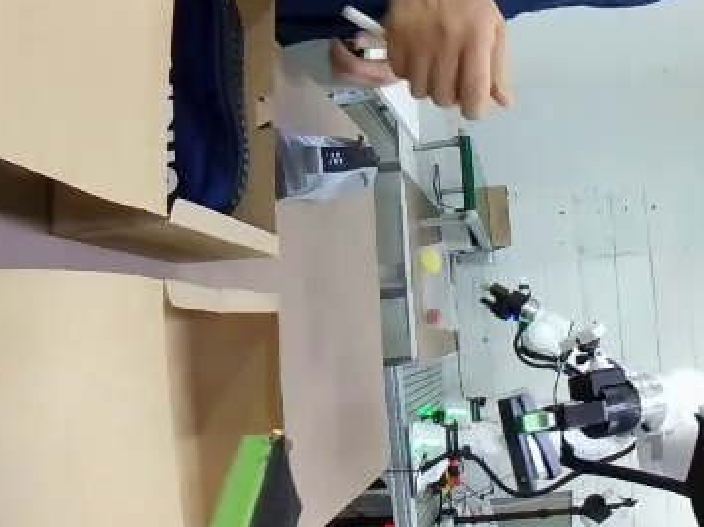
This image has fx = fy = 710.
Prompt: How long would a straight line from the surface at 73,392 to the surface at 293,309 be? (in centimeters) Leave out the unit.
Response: 53.2

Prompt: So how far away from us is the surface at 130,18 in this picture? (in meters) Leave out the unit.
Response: 0.357

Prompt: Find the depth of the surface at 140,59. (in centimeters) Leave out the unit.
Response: 36.9

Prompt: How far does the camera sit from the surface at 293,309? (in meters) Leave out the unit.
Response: 0.835

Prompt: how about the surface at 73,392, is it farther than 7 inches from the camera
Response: Yes

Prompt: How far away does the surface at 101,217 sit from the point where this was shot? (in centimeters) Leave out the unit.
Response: 41.4

